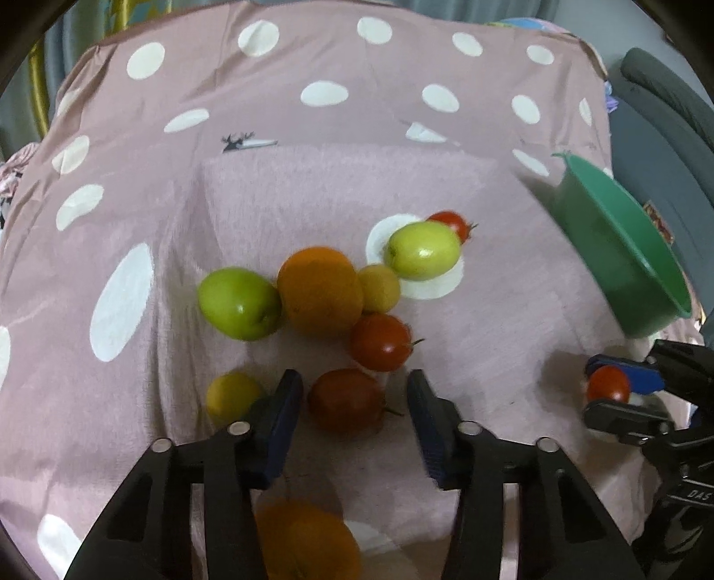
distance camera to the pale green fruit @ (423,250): 0.146 metres
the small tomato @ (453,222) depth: 0.170 metres
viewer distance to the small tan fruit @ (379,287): 0.137 metres
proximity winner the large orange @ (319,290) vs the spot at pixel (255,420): The spot at pixel (255,420)
